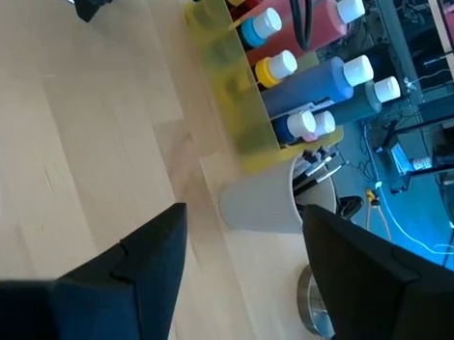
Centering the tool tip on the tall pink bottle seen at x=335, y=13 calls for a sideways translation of 128 millimetres right.
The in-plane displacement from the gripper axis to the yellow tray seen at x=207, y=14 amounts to 26 millimetres left and 90 millimetres up.
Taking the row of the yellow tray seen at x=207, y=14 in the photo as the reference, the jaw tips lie below it.
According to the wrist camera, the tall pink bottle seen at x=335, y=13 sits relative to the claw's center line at 94 millimetres up.
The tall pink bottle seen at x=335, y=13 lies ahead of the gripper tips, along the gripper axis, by 319 millimetres.
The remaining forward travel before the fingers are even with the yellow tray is 312 millimetres.
